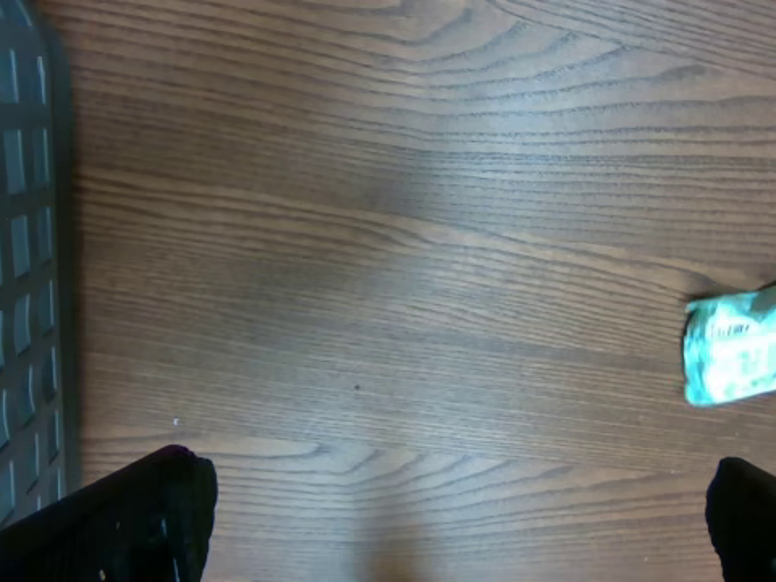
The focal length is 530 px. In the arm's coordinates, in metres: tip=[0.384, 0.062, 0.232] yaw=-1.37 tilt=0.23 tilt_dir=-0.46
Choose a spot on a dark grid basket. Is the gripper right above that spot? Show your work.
Dark grid basket: pixel (10, 466)
Spot straight below the gripper: (402, 243)
Error right in the image ~ -0.182 m
Error up in the image ~ -0.083 m
Image right, in the arm's axes = (cos(yaw), sin(yaw)) = (cos(-1.37), sin(-1.37)) = (0.199, -0.980)
Image up, in the arm's axes = (-sin(yaw), cos(yaw)) = (0.980, 0.199)
Move = error right * image right + error up * image up = -0.182 * (0.199, -0.980) + (-0.083) * (0.980, 0.199) = (-0.118, 0.162) m
Goal = tip + move = (0.384, 0.062) + (-0.118, 0.162) = (0.266, 0.224) m
Distance to move = sqrt((-0.118)**2 + 0.162**2) = 0.200 m
Lined up (within 0.02 m)? 0.200 >= 0.02, so no
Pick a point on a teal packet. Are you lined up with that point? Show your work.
Teal packet: pixel (757, 333)
Spot straight below the gripper: (402, 243)
Error right in the image ~ 0.233 m
Error up in the image ~ -0.061 m
Image right, in the arm's axes = (cos(yaw), sin(yaw)) = (cos(-1.37), sin(-1.37)) = (0.199, -0.980)
Image up, in the arm's axes = (-sin(yaw), cos(yaw)) = (0.980, 0.199)
Move = error right * image right + error up * image up = 0.233 * (0.199, -0.980) + (-0.061) * (0.980, 0.199) = (-0.013, -0.240) m
Goal = tip + move = (0.384, 0.062) + (-0.013, -0.240) = (0.371, -0.178) m
Distance to move = sqrt((-0.013)**2 + (-0.240)**2) = 0.240 m
Lined up (within 0.02 m)? 0.240 >= 0.02, so no
